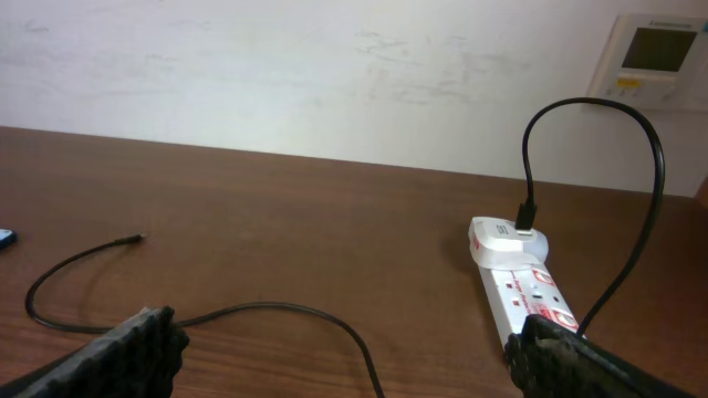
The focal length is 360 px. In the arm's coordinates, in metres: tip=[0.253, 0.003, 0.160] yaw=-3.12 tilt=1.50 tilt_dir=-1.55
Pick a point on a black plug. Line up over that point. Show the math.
Black plug: at (526, 219)
Spot straight below the gripper: below the picture
Error right in the picture ≈ 0.184 m
Error up in the picture ≈ 0.243 m
Picture right, in the arm's axes = (cos(yaw), sin(yaw)) = (cos(-3.12), sin(-3.12)) = (-1.000, -0.022)
Picture up, in the arm's axes = (-sin(yaw), cos(yaw)) = (0.022, -1.000)
Move = error right × picture right + error up × picture up = 0.184 × (-1.000, -0.022) + 0.243 × (0.022, -1.000) = (-0.179, -0.247) m
Goal = tip + move = (0.253, 0.003) + (-0.179, -0.247) = (0.074, -0.244) m
Length of the move = √((-0.179)² + (-0.247)²) = 0.305 m
Lined up before the move (within 0.02 m)? 0.305 ≥ 0.02, so no
